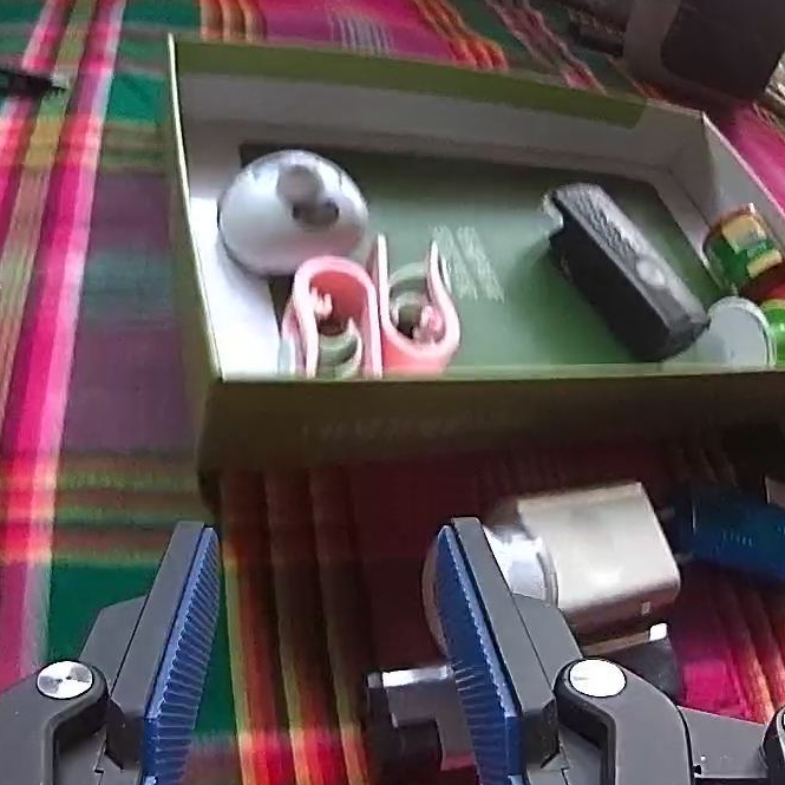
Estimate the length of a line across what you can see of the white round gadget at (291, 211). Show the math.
True span ≈ 4.3 cm
Edge pixels: (219, 229), (362, 195)
Span in pixels = √((362 − 219)² + (229 − 195)²) = 147 px
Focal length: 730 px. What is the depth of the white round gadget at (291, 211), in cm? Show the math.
Distance from the camera = focal length × true span ÷ span in pixels = 730 × 4.3 ÷ 147 = 21.4 cm
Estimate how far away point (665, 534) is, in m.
0.172
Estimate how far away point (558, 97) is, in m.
0.277
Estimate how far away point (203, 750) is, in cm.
12.5
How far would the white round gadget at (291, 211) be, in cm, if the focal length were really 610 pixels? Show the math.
Distance from the camera = focal length × true span ÷ span in pixels = 610 × 4.3 ÷ 147 = 17.8 cm
